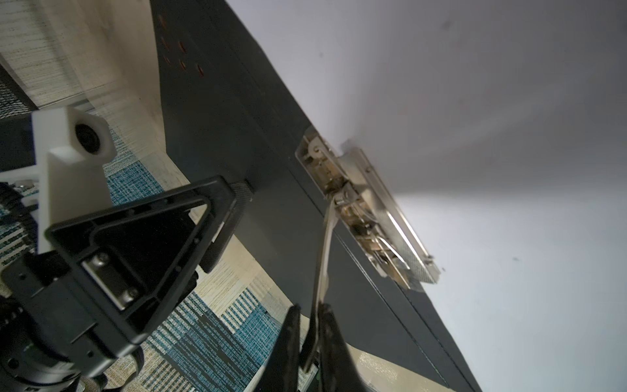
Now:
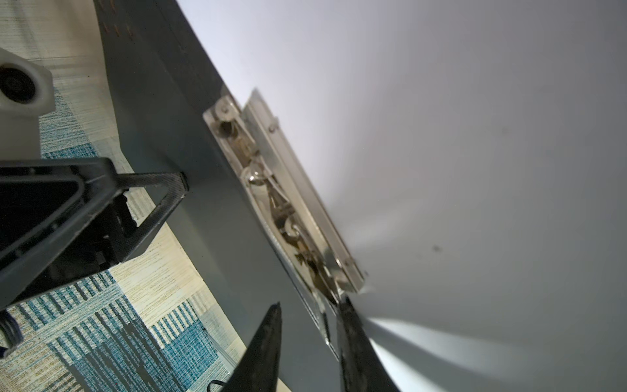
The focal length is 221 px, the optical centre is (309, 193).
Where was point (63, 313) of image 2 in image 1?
hidden
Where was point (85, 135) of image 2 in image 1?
[132, 154]
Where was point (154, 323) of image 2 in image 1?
[223, 313]
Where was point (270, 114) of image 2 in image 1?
moved
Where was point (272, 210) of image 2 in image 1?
moved
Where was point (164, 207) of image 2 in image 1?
[237, 214]
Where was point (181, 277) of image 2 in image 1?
[238, 268]
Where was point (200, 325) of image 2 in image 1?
[262, 309]
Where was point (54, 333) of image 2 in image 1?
hidden
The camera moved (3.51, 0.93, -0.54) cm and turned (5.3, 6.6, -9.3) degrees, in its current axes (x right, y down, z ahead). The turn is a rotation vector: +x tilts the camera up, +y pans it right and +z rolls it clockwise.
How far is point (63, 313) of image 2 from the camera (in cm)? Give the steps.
In image 1: hidden, so can't triangulate
Depth by eye ≈ 49.2 cm
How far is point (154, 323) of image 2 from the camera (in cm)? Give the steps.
In image 1: (223, 313)
Lens distortion: small, but non-square pixels can throw off triangulation
Depth by eye ≈ 59.5 cm
